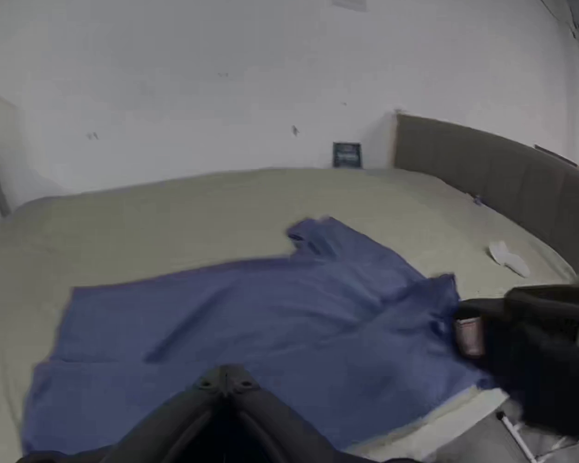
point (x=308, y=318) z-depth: 34.4 cm
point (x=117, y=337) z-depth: 27.6 cm
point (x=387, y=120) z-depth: 138.7 cm
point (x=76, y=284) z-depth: 36.0 cm
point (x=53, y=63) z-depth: 69.6 cm
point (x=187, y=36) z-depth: 90.0 cm
